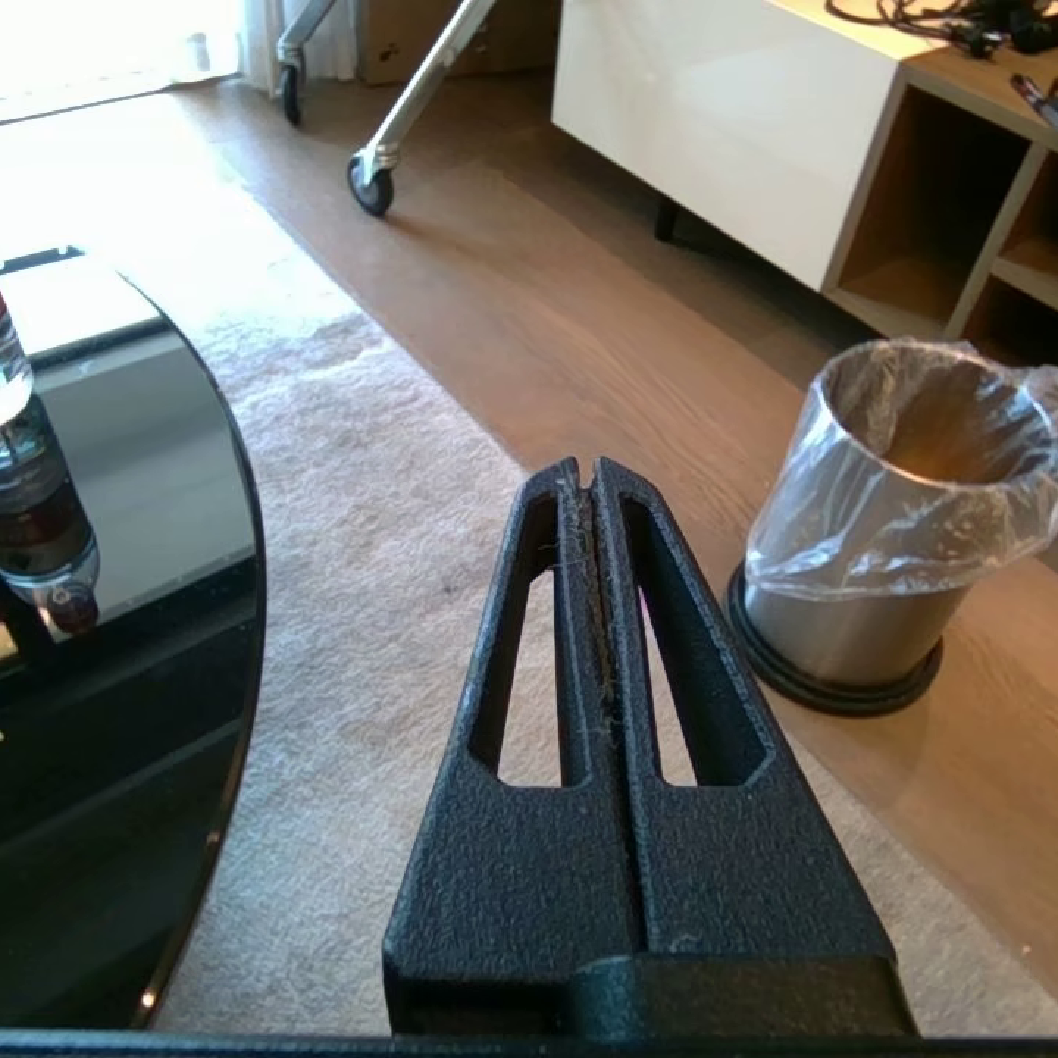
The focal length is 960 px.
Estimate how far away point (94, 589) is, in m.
0.46
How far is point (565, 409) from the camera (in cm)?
127.5
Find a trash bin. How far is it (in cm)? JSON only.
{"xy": [845, 534], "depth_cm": 77.5}
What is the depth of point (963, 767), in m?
0.93
